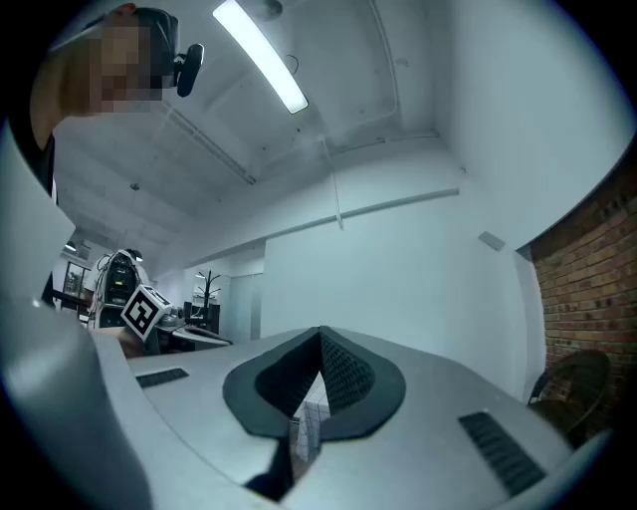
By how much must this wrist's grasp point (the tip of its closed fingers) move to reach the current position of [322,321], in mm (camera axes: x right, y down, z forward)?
(28, 570, 1201)

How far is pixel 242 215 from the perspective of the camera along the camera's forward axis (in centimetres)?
234.7

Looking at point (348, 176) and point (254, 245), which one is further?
point (254, 245)

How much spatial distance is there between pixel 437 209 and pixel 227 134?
2924mm

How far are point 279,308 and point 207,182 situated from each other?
122.92 inches

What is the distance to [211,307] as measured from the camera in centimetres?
202.2

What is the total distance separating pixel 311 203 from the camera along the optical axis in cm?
176.1

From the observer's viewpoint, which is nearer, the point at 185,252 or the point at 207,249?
the point at 207,249

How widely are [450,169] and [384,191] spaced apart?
30.89 inches

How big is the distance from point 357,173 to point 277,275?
4.989ft

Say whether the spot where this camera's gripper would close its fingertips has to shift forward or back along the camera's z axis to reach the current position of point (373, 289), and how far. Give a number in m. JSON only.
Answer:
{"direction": "forward", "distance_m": 1.115}

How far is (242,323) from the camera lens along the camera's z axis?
3.952 metres

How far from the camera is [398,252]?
1231 millimetres

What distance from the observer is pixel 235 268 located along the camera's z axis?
4407mm

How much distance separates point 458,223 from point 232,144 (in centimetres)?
313.5

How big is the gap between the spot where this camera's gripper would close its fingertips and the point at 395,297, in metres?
1.233

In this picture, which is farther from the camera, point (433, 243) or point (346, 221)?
point (346, 221)

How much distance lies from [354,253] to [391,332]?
0.753m

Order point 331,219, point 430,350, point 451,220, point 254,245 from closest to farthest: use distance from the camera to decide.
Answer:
point 430,350 < point 451,220 < point 331,219 < point 254,245

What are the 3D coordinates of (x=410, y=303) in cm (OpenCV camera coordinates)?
(71.7, 39.9, 106.3)

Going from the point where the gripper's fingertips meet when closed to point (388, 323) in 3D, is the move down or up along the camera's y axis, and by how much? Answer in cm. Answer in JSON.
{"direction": "down", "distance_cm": 50.8}

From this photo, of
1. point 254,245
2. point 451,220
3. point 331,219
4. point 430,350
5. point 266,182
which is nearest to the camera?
point 430,350

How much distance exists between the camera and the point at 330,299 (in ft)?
4.417

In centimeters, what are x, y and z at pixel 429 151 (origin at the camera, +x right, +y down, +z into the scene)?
(125.9, -117.5, 131.5)

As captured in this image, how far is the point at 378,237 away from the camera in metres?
1.348

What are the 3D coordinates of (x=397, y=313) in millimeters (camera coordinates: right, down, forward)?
(616, 480, 1080)

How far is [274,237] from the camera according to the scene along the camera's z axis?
190.9cm
